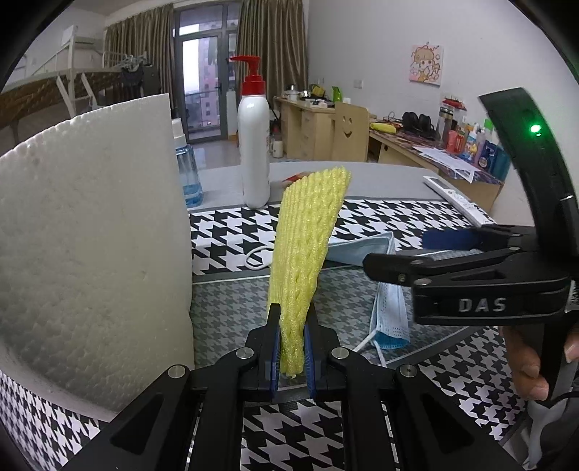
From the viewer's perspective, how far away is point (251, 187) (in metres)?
0.27

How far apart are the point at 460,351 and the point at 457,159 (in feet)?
2.91

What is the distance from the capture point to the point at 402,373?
6.2 centimetres

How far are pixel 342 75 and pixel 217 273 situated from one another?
8.473 ft

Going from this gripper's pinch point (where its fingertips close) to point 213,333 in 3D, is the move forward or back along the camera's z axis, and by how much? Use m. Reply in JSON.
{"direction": "forward", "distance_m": 0.026}

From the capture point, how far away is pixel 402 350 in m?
0.15

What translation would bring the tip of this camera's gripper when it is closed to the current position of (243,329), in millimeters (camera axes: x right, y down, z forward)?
(-37, 24, 31)

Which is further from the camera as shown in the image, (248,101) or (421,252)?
(421,252)

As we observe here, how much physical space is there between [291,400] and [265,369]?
0.08 m

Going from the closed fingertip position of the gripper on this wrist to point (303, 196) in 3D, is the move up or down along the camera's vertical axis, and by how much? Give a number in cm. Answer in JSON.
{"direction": "up", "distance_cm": 6.5}

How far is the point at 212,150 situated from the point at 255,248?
126.68 inches

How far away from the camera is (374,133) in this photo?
807mm

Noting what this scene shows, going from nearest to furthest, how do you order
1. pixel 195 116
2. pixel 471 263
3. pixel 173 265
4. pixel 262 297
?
1. pixel 471 263
2. pixel 173 265
3. pixel 262 297
4. pixel 195 116

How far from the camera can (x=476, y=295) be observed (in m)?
0.07

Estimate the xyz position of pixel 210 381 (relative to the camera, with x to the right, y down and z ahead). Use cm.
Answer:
(-2.6, 4.2, 6.0)

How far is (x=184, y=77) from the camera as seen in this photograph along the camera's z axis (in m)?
2.40

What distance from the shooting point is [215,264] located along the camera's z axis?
211 millimetres

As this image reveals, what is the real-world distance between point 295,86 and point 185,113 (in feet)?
5.86

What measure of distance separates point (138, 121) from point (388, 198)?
0.35m

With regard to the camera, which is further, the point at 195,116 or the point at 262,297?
the point at 195,116

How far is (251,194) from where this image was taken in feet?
0.89

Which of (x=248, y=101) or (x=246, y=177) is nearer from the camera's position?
(x=248, y=101)

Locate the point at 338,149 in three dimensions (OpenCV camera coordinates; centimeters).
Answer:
(26.0, -57.8, 114.4)

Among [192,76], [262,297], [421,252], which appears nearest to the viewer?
[262,297]

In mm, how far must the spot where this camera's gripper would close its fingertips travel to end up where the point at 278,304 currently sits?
28

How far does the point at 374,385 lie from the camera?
0.193ft

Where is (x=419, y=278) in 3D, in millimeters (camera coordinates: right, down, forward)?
(63, 13, 97)
